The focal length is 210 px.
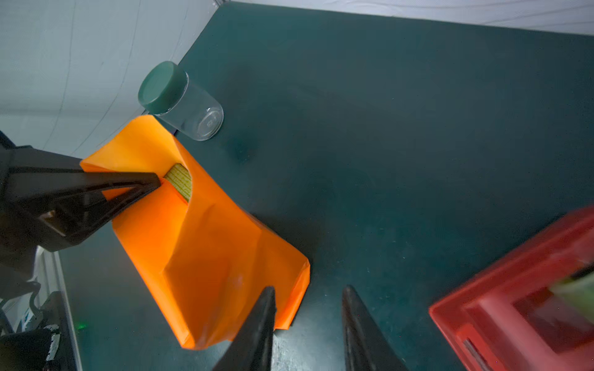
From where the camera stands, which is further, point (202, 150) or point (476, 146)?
point (202, 150)

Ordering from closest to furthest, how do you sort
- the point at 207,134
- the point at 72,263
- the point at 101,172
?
the point at 101,172 < the point at 207,134 < the point at 72,263

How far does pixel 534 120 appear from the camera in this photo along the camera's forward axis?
22.3cm

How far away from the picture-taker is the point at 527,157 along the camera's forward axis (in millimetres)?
214

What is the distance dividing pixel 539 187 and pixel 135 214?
383 mm

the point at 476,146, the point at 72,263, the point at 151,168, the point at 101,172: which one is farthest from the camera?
the point at 72,263

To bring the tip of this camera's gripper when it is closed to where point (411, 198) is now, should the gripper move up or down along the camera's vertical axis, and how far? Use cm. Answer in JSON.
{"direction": "up", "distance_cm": 3.3}

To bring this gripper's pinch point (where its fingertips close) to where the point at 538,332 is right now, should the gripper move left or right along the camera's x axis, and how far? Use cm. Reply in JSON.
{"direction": "right", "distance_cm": 15.2}

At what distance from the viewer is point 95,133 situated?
53.6cm

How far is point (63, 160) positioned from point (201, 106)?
0.250m

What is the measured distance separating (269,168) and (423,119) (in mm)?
226

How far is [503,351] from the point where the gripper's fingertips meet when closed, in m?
0.147

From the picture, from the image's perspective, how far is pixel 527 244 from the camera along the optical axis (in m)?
0.182

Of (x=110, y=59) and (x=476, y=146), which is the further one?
(x=110, y=59)

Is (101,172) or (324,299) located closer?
(101,172)

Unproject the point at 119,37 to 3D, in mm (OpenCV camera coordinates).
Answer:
(-431, -320, 494)

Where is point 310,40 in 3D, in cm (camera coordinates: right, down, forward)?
(2.0, -25.9, 40.8)

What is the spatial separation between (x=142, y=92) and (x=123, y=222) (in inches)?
9.85

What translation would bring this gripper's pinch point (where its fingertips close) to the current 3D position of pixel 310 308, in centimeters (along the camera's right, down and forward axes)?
(1.2, 8.7, 14.7)

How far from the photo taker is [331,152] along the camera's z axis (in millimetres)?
303

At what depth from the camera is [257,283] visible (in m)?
0.154

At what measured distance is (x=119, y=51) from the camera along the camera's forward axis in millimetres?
504

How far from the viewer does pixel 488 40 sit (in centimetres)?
27.3

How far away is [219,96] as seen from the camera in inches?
18.04

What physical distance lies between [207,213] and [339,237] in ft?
0.579

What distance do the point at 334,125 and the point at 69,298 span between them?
0.604 meters

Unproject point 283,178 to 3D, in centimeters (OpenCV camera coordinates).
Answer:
(-2.5, -0.5, 31.9)
